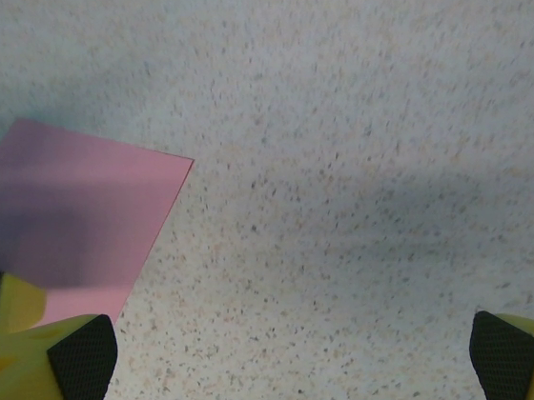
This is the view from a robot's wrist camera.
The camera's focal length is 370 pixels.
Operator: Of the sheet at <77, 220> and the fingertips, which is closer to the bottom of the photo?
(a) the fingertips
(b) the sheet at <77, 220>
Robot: a
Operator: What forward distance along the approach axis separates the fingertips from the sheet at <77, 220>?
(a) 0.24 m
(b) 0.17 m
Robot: b
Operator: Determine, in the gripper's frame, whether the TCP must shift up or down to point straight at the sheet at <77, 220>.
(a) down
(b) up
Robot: a
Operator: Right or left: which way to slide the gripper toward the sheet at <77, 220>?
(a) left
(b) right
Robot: a
